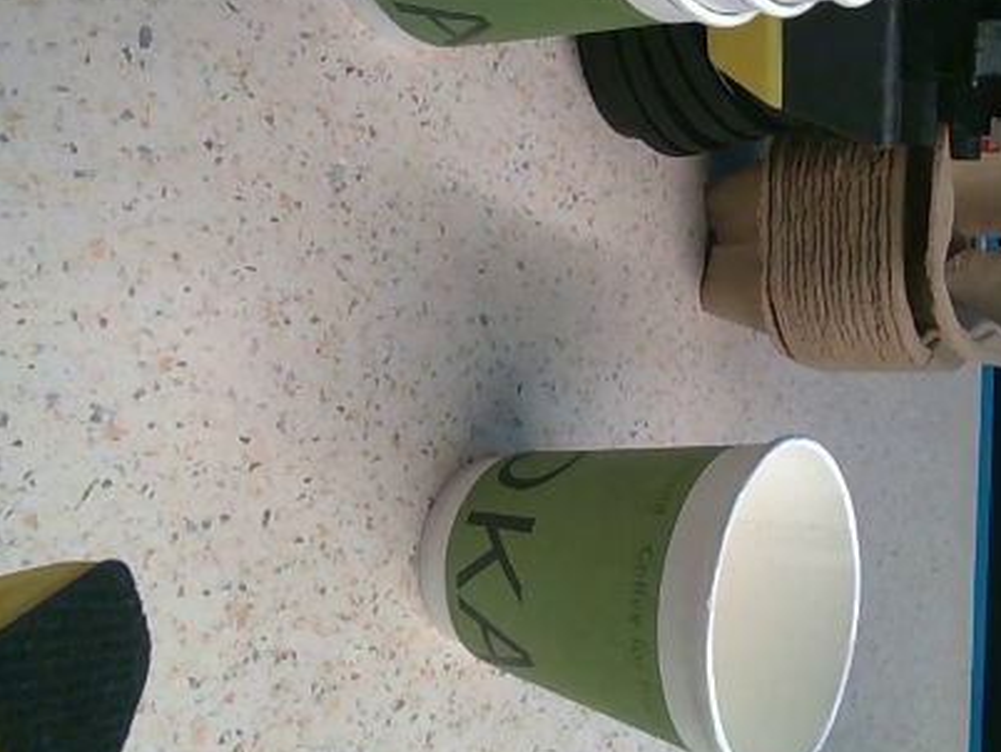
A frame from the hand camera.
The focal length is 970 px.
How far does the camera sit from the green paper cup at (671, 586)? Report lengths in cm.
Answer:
22.9
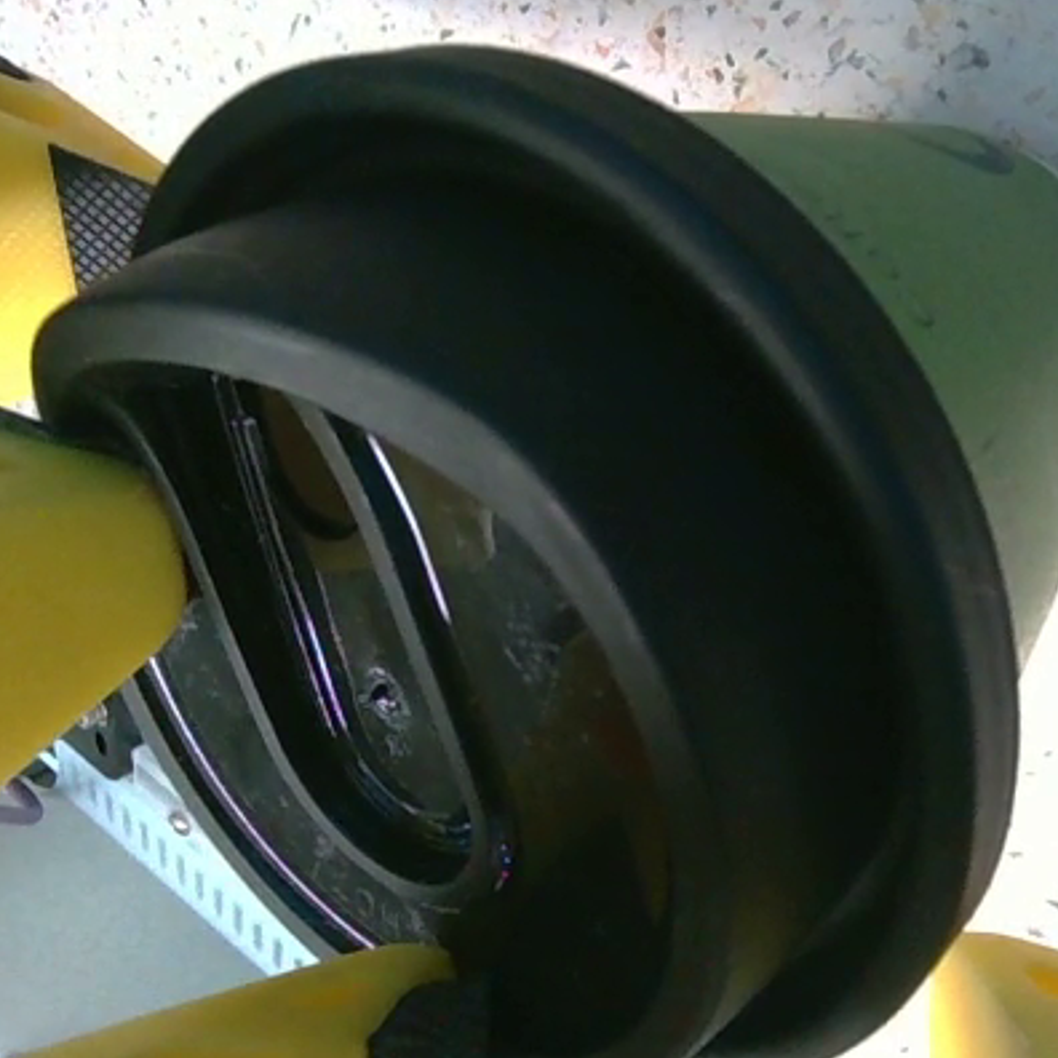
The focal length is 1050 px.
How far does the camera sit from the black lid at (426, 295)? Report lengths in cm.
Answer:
5.9
